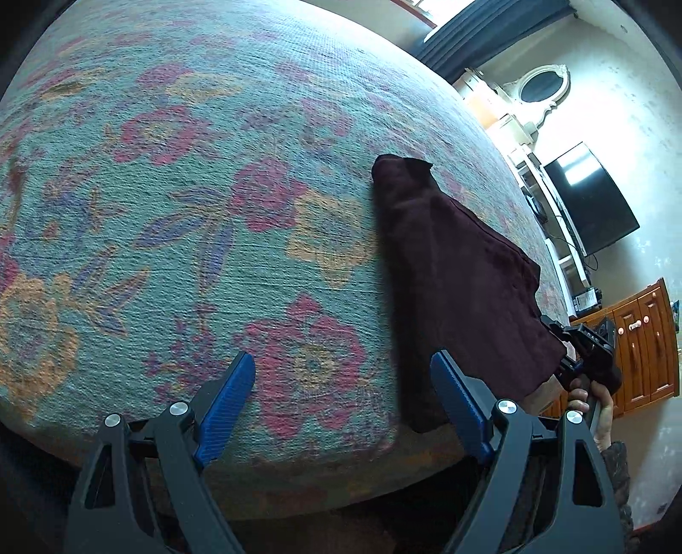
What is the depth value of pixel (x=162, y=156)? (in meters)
0.125 meters
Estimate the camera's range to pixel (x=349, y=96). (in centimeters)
28.8 centimeters
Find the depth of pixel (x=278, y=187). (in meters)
0.167 meters
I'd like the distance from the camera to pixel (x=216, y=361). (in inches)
4.3 inches
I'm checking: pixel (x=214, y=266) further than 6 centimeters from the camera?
yes
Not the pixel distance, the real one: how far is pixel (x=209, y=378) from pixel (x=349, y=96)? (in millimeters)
360 millimeters
